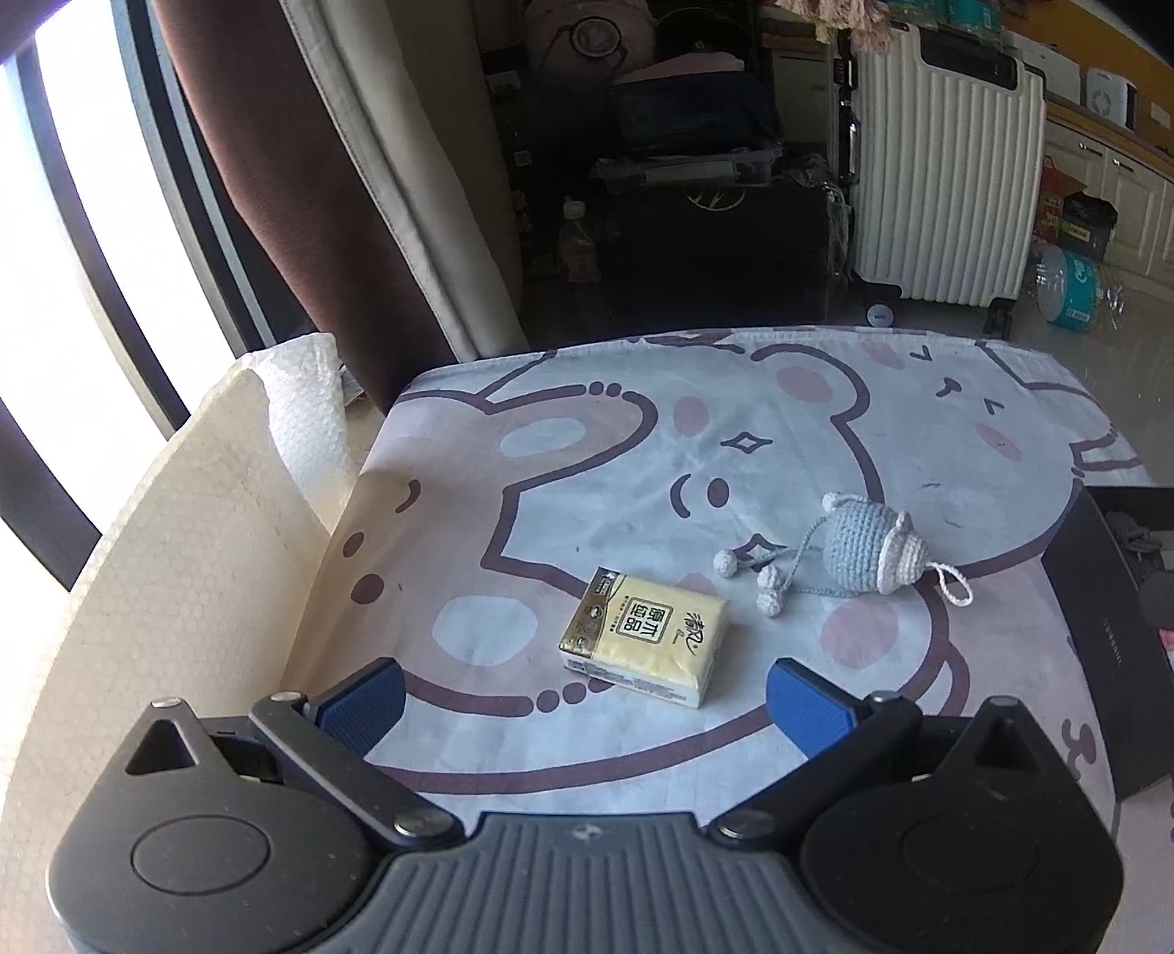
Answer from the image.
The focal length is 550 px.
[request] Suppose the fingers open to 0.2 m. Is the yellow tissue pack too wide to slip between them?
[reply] Nope.
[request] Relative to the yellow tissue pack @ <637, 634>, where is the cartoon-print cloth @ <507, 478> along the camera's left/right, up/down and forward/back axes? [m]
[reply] 0.081 m to the left, 0.089 m up, 0.128 m forward.
